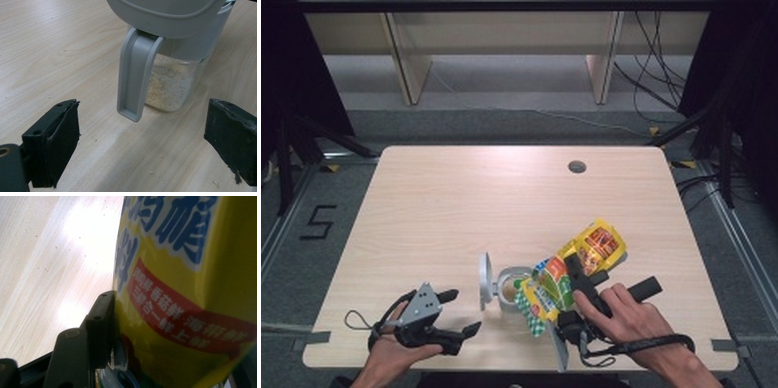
When you look at this picture and think about how far things are from the camera, which would you say is nearer, pixel (162, 375) or pixel (66, 289)?
pixel (162, 375)
Estimate the real-world distance between pixel (66, 289) and the yellow bag at (206, 276).
28.8 centimetres
what is distance of the yellow bag at (206, 276) to the camera
4.4 centimetres
Range to pixel (29, 352)?
30.7 centimetres
